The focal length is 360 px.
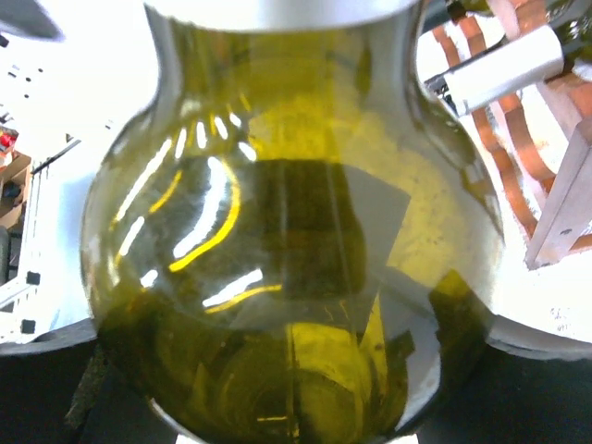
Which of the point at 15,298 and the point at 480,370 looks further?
the point at 15,298

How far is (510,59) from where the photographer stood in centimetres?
20.5

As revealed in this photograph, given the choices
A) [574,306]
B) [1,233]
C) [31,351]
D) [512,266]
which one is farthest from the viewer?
[1,233]

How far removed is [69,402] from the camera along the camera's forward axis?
6.1 centimetres

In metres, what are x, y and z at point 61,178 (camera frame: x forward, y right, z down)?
(0.886, -0.588, -0.116)

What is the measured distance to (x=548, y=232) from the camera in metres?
0.286

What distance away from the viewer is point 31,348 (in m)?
0.065

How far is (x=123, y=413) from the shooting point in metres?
0.079

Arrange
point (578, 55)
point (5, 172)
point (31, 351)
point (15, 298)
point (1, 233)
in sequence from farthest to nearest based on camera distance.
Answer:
point (5, 172), point (1, 233), point (15, 298), point (578, 55), point (31, 351)

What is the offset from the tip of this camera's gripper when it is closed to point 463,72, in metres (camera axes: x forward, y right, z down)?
(0.067, 0.101, -0.112)

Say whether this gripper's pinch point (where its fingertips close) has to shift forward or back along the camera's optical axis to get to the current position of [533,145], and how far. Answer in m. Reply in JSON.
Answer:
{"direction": "forward", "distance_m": 0.164}

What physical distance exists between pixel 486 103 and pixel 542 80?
3.5cm

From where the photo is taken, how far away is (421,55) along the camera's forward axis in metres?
0.552

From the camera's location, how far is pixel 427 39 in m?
0.557

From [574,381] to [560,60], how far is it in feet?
0.707

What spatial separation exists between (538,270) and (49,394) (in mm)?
451

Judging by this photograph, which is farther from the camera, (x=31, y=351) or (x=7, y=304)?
(x=7, y=304)

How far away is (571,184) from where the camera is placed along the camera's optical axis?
210 mm

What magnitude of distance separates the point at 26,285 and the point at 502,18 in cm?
93.4

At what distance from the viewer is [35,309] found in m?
0.750

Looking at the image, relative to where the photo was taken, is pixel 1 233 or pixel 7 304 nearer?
pixel 7 304

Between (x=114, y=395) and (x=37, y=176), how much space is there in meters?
1.102

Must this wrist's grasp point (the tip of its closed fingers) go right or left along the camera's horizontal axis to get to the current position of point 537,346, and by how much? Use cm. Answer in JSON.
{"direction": "right", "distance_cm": 4.4}

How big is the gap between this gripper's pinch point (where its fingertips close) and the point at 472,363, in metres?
0.083

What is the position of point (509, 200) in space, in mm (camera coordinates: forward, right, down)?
(419, 244, -30)

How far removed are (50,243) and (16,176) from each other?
1848mm

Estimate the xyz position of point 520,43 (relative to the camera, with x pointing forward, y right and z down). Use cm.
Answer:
(20.3, 12.5, -10.3)
